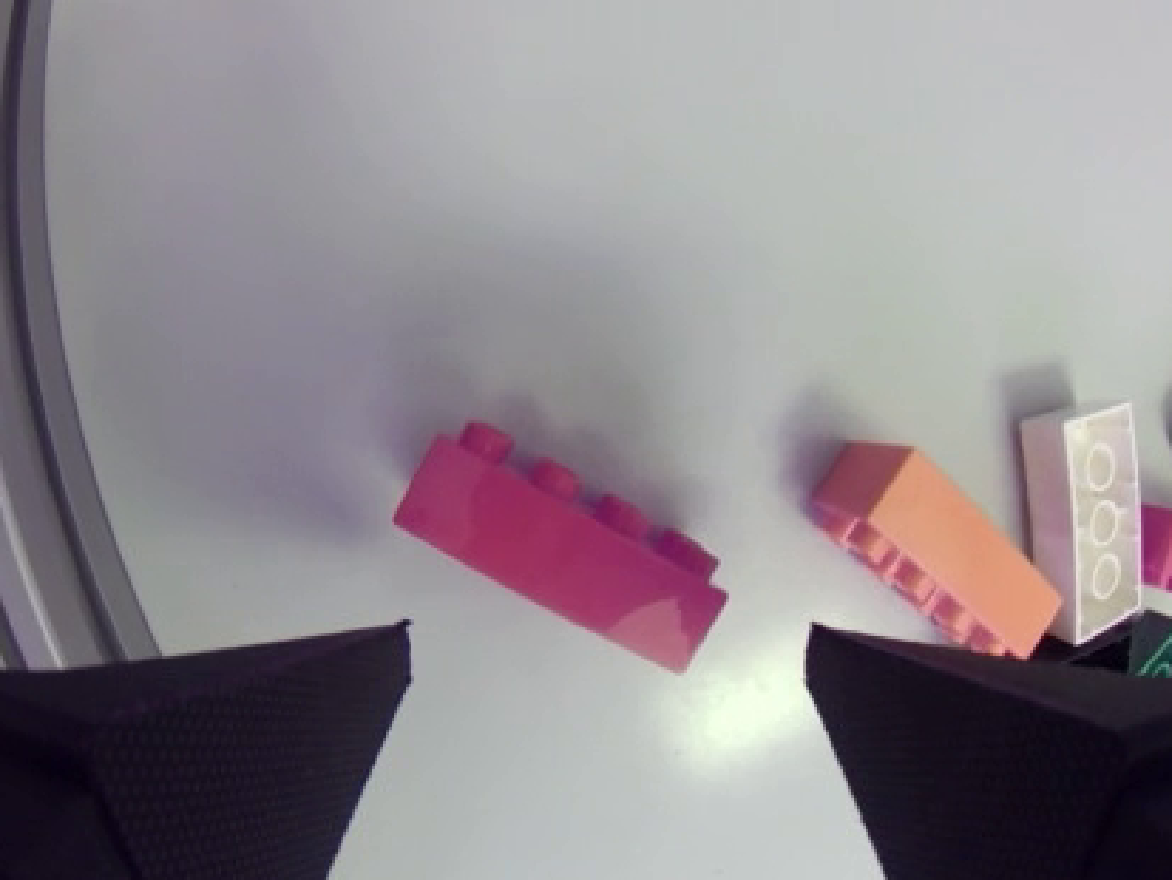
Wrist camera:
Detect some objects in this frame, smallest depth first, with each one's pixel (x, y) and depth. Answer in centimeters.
- orange toy brick: [886, 506], 12.2 cm
- white toy brick: [1079, 461], 14.2 cm

